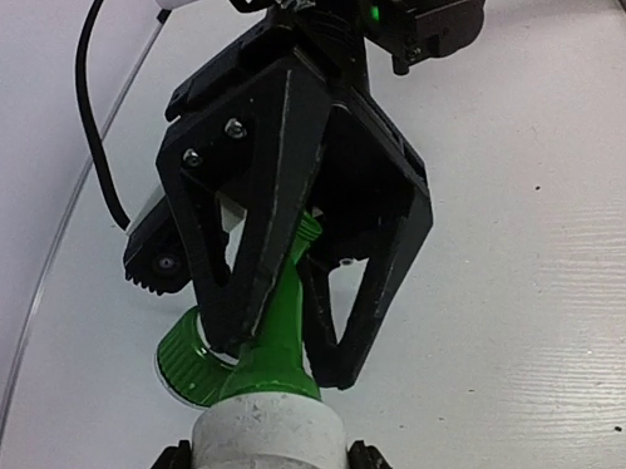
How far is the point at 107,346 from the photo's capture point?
1.283ft

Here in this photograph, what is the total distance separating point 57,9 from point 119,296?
18.21 inches

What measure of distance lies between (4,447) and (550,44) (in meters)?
0.776

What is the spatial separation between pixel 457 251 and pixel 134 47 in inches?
26.29

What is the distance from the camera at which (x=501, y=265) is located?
0.300 metres

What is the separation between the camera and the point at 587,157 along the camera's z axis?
1.018 feet

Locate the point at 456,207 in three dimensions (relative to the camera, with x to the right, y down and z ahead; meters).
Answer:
(0.116, -0.022, 0.335)

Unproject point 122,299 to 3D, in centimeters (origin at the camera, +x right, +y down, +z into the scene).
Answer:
(-19.9, 6.7, 41.3)

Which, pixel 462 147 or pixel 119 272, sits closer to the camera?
pixel 462 147

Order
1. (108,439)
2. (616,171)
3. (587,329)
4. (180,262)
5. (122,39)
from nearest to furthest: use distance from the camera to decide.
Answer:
(180,262) < (587,329) < (616,171) < (108,439) < (122,39)

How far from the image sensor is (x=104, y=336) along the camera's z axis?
399 mm

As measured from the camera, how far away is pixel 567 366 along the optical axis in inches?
9.83

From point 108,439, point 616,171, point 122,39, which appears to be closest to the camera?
point 616,171

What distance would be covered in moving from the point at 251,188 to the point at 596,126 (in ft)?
1.153

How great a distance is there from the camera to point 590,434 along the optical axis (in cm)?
22.3

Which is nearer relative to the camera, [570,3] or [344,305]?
[344,305]

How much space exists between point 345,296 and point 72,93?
522 mm

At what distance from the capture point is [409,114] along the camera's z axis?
0.393 metres

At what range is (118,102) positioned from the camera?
25.12 inches

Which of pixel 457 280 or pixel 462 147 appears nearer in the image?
pixel 457 280

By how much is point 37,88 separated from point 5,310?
315 mm

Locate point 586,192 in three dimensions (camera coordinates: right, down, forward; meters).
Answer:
(0.222, -0.035, 0.298)

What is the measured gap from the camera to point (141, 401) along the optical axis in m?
0.349
